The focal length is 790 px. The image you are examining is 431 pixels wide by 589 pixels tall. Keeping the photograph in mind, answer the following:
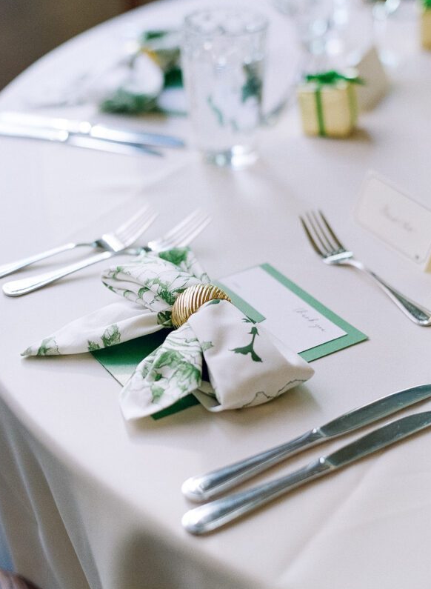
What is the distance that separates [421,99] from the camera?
128 centimetres

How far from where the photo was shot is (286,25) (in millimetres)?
1607

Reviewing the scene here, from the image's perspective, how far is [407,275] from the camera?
34.1 inches

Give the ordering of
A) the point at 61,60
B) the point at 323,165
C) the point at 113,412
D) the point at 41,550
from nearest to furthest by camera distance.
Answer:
1. the point at 113,412
2. the point at 41,550
3. the point at 323,165
4. the point at 61,60

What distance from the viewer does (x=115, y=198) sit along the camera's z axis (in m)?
1.05

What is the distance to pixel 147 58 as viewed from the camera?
1333mm

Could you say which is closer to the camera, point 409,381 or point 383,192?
point 409,381

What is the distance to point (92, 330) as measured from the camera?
2.43 ft

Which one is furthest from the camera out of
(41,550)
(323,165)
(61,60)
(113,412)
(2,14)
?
(2,14)

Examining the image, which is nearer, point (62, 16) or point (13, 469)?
point (13, 469)

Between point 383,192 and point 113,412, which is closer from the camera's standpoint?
point 113,412

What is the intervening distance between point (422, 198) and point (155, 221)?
0.34 meters

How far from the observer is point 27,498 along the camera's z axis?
0.79m

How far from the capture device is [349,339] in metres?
0.76

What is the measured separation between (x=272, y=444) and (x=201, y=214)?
42 cm

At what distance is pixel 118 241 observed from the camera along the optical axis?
36.8 inches

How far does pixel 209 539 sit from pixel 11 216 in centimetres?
58

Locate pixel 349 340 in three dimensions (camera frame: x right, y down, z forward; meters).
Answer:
(0.13, 0.04, 0.76)

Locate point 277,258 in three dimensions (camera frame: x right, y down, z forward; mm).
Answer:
(70, -41, 904)

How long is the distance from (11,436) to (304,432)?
282 millimetres

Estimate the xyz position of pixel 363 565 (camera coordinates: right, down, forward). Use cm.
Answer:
(10, 18, 54)

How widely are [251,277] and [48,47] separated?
218 cm

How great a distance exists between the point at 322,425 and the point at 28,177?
2.08 ft
